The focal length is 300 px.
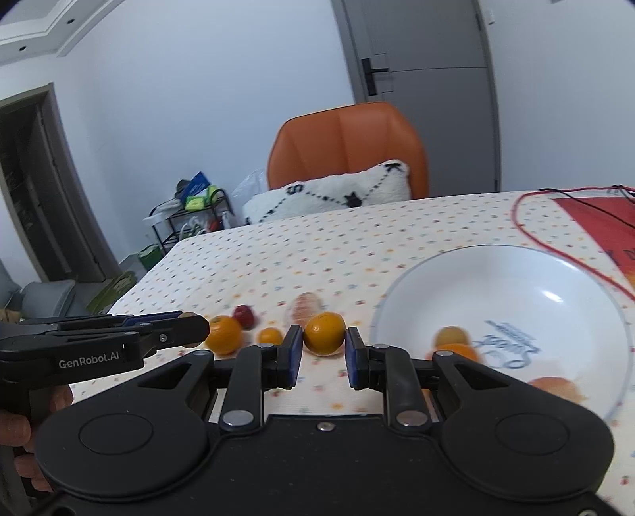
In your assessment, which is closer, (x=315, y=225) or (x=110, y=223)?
(x=315, y=225)

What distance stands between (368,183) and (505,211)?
1.557ft

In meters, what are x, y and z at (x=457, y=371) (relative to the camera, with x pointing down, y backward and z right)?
(0.032, -0.075, 0.038)

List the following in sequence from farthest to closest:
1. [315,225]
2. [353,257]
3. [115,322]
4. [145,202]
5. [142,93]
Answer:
[145,202] → [142,93] → [315,225] → [353,257] → [115,322]

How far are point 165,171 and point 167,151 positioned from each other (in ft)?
0.57

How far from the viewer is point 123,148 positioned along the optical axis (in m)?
1.91

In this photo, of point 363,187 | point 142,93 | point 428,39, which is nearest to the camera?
point 363,187

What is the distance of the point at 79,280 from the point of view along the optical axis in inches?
99.53

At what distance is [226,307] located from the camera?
1.120 ft

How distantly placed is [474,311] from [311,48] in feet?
5.92

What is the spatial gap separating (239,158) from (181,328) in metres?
1.97

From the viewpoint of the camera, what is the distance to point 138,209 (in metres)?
2.22

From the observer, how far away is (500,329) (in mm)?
216

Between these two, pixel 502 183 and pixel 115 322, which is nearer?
pixel 115 322

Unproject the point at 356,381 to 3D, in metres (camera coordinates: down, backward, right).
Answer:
(0.041, -0.096, 0.010)

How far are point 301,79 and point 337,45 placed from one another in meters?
0.31

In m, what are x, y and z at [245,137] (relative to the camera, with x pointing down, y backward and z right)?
(-0.831, -1.807, -0.544)

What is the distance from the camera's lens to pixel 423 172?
80.6 cm

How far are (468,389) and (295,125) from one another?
95.3 centimetres

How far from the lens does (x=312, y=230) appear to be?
18.65 inches

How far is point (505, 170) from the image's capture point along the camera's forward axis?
1579mm

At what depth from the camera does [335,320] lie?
0.13m

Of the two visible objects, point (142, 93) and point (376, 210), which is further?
point (142, 93)
